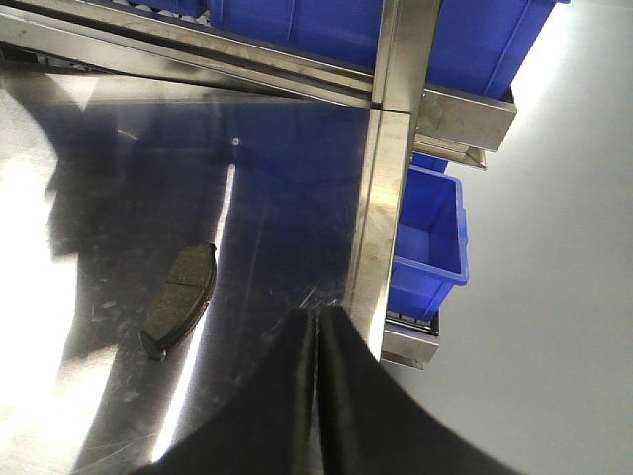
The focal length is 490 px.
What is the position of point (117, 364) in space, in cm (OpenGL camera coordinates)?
(-14.2, -10.2, -35.3)

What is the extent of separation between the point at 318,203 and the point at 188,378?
0.226 m

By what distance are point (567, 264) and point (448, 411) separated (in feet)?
2.293

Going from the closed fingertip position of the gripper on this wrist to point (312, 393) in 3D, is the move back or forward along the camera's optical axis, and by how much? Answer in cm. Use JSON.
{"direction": "back", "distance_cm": 3.0}

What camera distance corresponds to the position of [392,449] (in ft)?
0.207

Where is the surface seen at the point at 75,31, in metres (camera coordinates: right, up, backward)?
(-0.331, 0.264, -0.679)

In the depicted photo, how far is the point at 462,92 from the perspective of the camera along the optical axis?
697mm

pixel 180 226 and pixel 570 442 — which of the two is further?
pixel 570 442

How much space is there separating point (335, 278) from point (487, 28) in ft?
1.462

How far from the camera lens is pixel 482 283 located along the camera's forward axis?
4.938ft

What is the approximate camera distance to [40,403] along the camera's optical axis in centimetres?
32.8

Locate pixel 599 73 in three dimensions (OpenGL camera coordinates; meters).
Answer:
(1.526, 0.804, -2.664)

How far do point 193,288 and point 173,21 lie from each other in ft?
1.521

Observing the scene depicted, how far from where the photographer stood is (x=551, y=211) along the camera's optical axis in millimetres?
1783

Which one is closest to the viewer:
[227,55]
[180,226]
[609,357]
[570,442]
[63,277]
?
[63,277]

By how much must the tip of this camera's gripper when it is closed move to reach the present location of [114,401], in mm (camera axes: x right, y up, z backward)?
(-136, -90, -212)

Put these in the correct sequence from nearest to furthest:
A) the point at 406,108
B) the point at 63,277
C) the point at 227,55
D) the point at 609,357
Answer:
1. the point at 63,277
2. the point at 406,108
3. the point at 227,55
4. the point at 609,357

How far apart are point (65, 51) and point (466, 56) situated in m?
0.565

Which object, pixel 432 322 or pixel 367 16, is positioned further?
pixel 432 322

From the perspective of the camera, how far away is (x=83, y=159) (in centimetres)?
54.1

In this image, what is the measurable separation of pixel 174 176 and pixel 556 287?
4.399ft

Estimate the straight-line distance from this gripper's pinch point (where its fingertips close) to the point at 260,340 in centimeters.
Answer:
26.5

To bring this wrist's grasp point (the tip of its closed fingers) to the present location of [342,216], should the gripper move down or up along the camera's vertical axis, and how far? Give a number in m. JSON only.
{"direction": "up", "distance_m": 0.036}

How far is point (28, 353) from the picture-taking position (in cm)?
35.5

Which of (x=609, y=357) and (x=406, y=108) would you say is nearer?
(x=406, y=108)

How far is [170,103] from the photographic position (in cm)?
64.7

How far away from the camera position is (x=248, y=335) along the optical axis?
0.378 m
